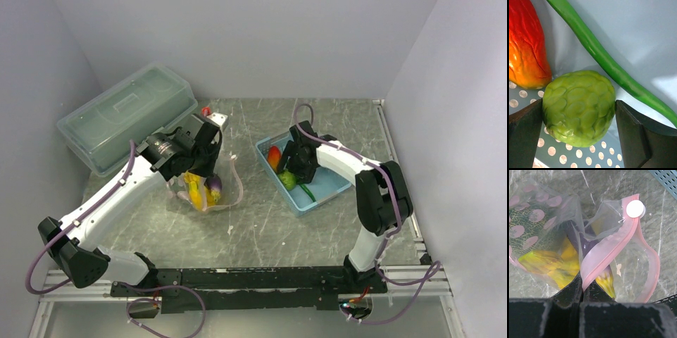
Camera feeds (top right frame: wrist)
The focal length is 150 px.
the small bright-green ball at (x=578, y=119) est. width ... 6.4 cm
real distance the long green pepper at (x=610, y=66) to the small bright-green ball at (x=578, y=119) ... 5.8 cm
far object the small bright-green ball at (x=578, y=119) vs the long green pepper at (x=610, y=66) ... the long green pepper
